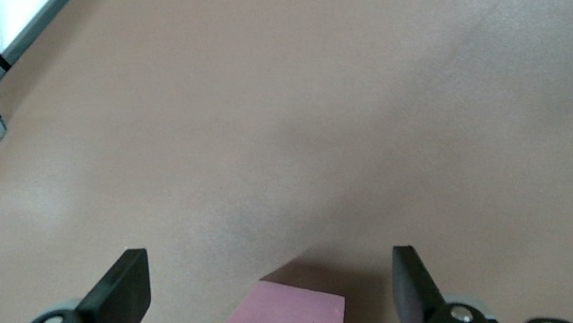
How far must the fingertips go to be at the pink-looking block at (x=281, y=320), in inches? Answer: 4.4 in
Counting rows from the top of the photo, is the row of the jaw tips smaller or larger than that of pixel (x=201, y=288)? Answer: smaller
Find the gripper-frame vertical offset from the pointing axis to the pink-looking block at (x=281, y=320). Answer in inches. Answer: 3.2 in down
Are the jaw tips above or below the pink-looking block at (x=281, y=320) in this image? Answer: above
